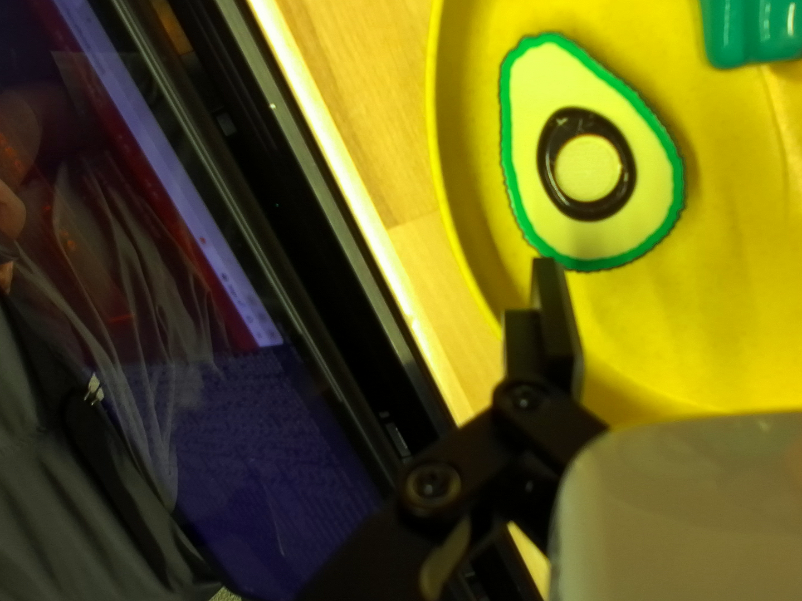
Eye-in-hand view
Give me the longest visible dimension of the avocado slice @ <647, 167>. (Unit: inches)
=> 2.6 in
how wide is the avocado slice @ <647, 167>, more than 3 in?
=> no
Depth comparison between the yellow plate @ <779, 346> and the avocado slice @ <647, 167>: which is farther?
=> the yellow plate
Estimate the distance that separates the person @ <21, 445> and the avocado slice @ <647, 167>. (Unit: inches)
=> 21.4 in
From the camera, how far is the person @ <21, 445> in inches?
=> 18.7 in
